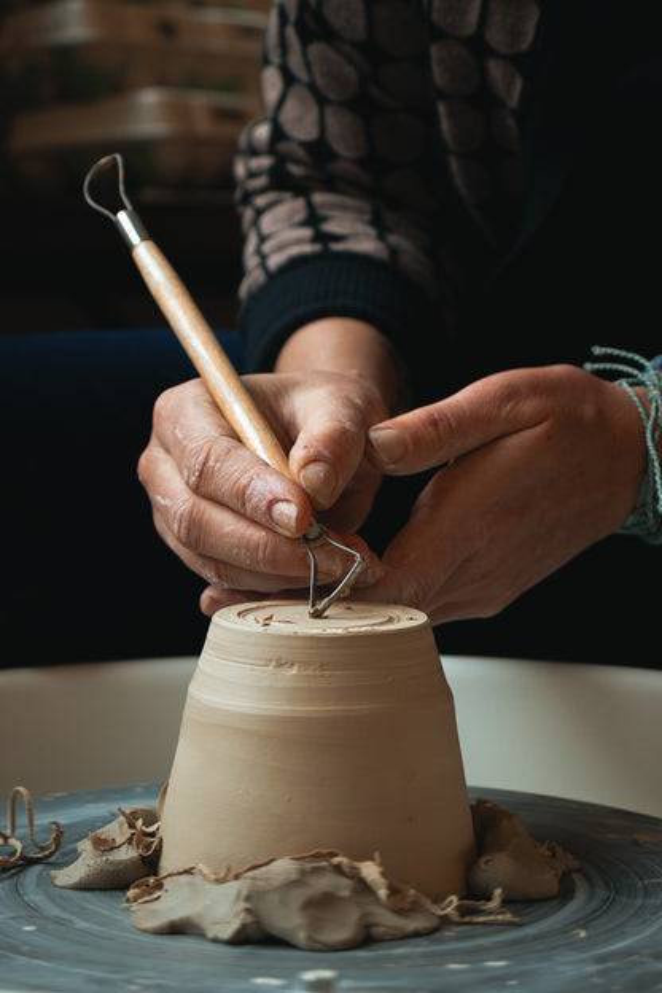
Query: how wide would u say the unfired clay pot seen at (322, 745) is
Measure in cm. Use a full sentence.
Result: The unfired clay pot seen at (322, 745) is roughly 10.2 cm across.
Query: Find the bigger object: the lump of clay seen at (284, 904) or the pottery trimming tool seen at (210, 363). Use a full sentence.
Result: Looking at the lump of clay seen at (284, 904) and the pottery trimming tool seen at (210, 363), the one that is larger in reality is the pottery trimming tool.
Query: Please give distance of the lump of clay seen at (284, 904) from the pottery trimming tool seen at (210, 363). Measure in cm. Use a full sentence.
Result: The segment joining the lump of clay seen at (284, 904) and the pottery trimming tool seen at (210, 363) has a length of 24.8 cm.
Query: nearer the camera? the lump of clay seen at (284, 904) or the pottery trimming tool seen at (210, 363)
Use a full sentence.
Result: Weighing the lump of clay seen at (284, 904) against the pottery trimming tool seen at (210, 363) for camera distance, the nearer is the lump of clay.
